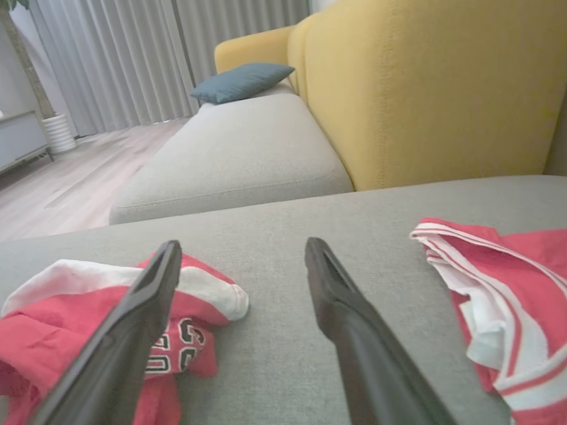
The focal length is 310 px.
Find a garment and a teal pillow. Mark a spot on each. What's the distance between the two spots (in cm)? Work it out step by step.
Garment: at (2, 349), depth ≈ 18.4 cm
Teal pillow: at (241, 81), depth ≈ 161.9 cm
Gap across the image ≈ 84.6 cm
Depth gap = 161.9 − 18.4 = 143.5 cm
Distance = √(gap across the image² + depth gap²) = √(84.6² + 143.5²) = 166.6 cm
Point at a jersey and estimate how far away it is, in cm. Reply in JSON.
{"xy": [539, 293], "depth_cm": 19.5}
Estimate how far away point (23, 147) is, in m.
2.646
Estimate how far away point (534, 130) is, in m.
0.482
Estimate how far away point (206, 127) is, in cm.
109.7
